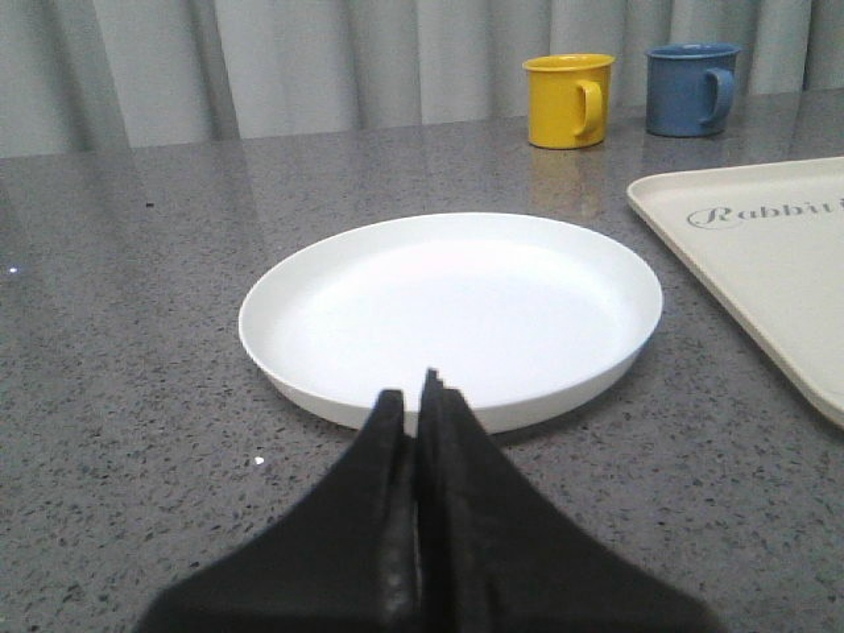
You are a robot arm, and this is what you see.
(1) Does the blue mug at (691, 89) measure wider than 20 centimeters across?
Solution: No
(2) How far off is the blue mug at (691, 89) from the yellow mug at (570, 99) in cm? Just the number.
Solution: 10.1
